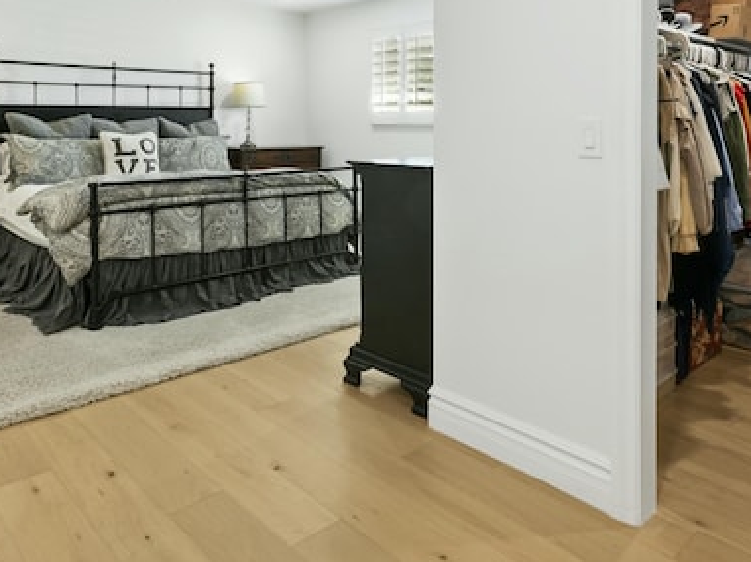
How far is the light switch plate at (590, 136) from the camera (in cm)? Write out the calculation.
Endpoints: (590, 118), (590, 159)
Real size ≈ 11.7 cm
Apparent size = 159 − 118 = 41 px
Focal length ≈ 670 px
Depth = focal length × real size ÷ apparent size = 670 × 11.7 ÷ 41 = 191.2 cm
